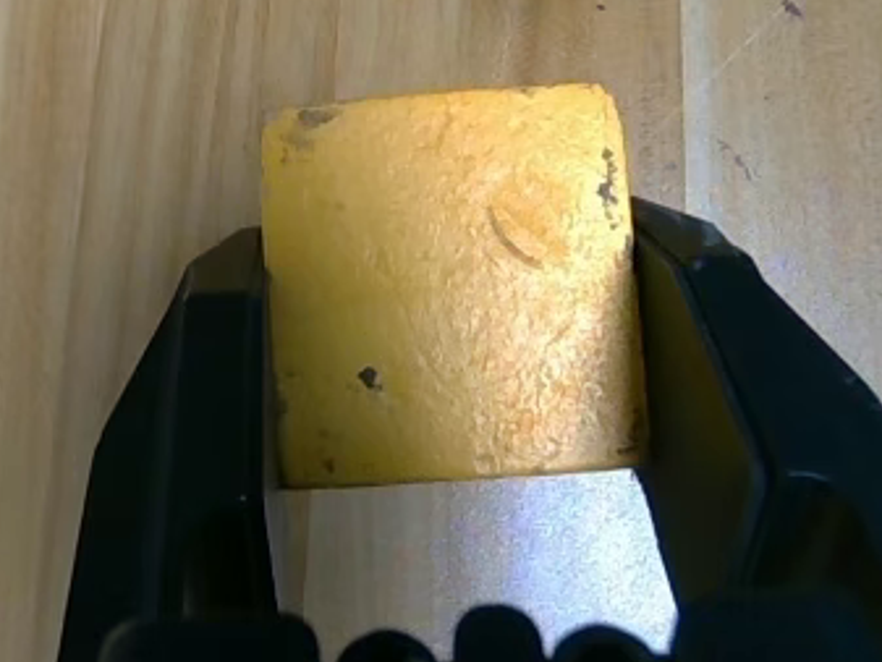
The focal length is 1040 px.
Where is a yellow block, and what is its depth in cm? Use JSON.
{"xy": [446, 231], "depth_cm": 11.2}
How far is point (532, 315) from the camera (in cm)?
10.9
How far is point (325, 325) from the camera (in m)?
0.111
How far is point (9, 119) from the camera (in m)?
0.244
